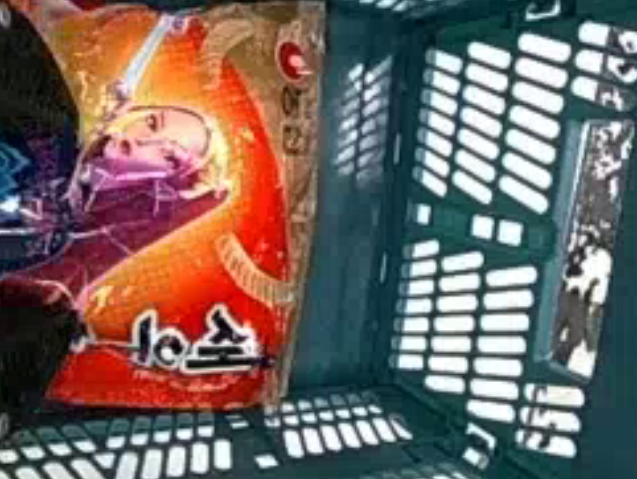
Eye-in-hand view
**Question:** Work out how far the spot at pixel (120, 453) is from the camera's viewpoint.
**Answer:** About 208 millimetres from the camera.

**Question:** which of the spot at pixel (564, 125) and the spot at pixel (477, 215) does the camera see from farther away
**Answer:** The spot at pixel (477, 215), I'd say.

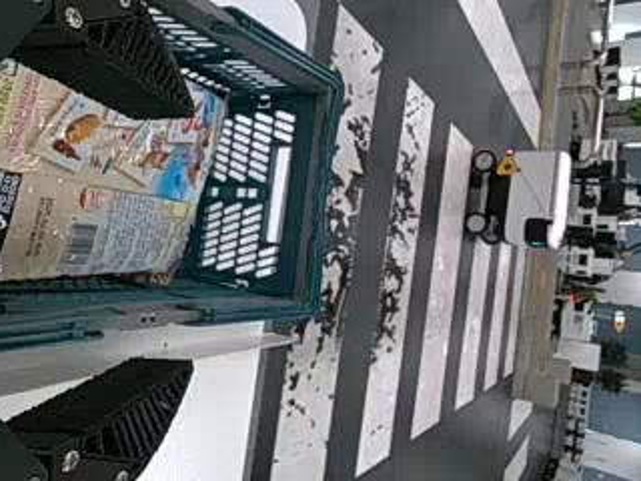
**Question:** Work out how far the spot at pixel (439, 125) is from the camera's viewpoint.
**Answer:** About 2896 millimetres from the camera.

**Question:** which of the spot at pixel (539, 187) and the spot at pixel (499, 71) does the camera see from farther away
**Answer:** The spot at pixel (499, 71), I'd say.

